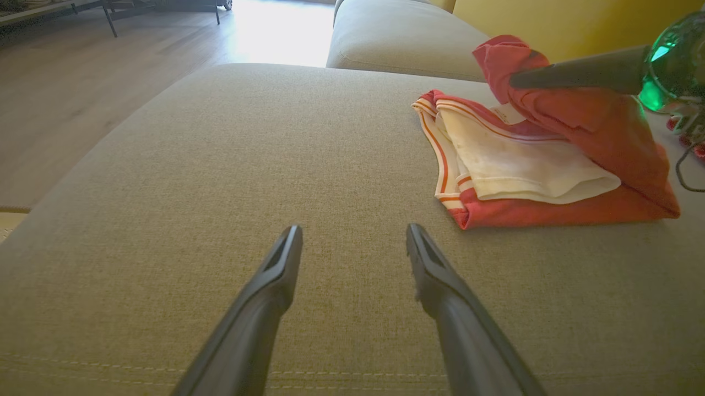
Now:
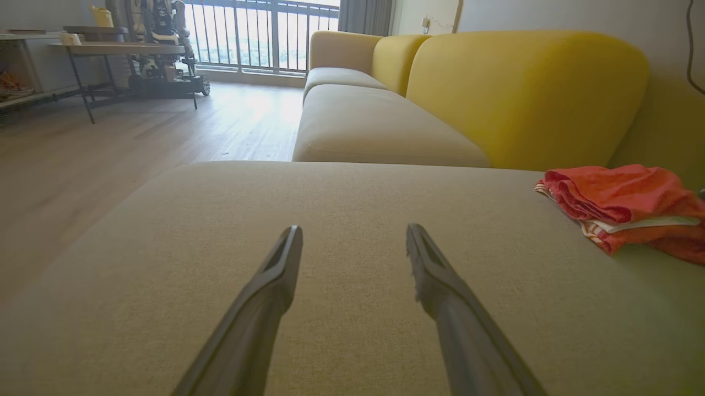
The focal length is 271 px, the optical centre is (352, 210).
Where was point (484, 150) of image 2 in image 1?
hidden
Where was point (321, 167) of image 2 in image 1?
[362, 73]
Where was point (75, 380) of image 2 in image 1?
[125, 245]
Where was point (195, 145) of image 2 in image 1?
[219, 62]
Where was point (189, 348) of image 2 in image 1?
[235, 224]
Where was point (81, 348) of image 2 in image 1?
[128, 218]
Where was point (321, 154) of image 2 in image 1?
[358, 66]
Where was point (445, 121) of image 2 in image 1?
hidden
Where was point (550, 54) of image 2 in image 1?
out of view
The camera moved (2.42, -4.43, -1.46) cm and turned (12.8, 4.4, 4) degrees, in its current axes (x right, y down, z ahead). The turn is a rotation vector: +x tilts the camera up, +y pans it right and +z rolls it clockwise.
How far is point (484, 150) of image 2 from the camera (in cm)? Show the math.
In image 1: hidden, so can't triangulate
Depth by eye ≈ 86.4 cm
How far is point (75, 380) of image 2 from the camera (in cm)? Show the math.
In image 1: (125, 245)
Lens distortion: too large to triangulate
Depth by eye ≈ 17.3 cm
